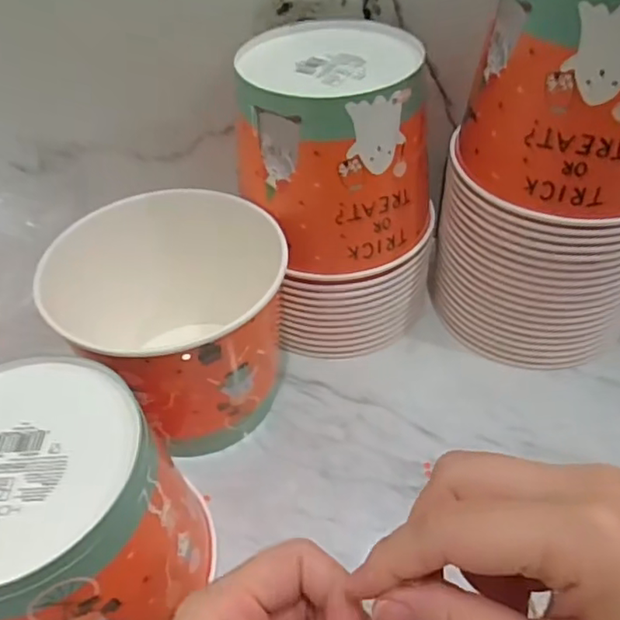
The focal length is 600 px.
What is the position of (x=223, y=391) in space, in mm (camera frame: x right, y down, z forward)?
(-57, 54, 401)

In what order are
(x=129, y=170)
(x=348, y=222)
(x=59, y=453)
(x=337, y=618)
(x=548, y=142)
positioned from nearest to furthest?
(x=337, y=618) < (x=59, y=453) < (x=548, y=142) < (x=348, y=222) < (x=129, y=170)

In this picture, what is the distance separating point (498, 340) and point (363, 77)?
232mm

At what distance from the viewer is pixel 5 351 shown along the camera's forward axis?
47.9 centimetres

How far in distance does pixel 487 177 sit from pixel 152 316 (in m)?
0.277

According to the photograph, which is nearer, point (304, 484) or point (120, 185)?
point (304, 484)

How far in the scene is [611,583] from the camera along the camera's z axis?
0.552 feet

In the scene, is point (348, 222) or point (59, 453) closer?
point (59, 453)

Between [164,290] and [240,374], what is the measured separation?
126 mm

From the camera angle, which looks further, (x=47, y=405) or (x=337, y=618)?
(x=47, y=405)

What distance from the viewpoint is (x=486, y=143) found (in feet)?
1.338

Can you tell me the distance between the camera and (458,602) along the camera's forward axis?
0.199 m

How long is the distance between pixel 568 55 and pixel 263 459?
1.073 feet

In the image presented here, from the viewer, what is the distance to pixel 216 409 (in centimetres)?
40.9

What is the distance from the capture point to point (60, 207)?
58.5 centimetres

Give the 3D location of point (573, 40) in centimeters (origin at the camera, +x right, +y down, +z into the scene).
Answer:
(14.6, -15.0, 33.5)

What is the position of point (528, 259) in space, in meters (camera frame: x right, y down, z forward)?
(0.159, -0.037, 0.441)

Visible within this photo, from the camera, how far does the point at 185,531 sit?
1.145ft

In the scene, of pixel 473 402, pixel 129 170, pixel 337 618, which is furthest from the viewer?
pixel 129 170

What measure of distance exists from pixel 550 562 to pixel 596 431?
31.3 cm

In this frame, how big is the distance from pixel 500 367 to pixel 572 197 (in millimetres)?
168

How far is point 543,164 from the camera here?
38.4cm

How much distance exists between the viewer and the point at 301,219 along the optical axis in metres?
0.425
